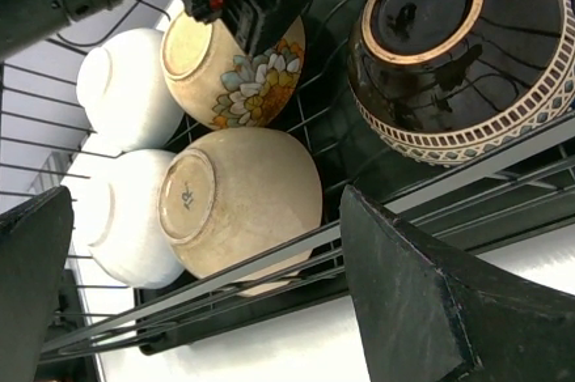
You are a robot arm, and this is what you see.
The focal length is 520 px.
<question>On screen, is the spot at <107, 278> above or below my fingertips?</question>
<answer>below</answer>
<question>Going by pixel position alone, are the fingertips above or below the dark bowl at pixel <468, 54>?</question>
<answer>below</answer>
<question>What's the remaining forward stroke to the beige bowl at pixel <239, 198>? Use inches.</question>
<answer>3.3</answer>
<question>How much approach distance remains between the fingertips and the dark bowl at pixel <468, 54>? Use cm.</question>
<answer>8.1</answer>
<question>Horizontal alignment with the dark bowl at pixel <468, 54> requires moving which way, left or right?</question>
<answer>right</answer>
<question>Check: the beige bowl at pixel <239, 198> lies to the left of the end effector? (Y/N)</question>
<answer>N</answer>
